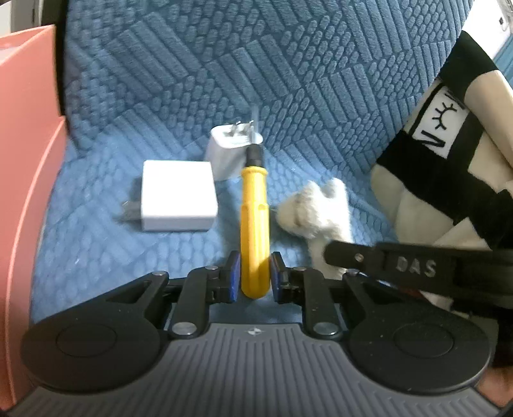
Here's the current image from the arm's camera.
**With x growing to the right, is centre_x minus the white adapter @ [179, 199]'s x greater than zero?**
yes

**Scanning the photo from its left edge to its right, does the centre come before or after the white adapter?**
after

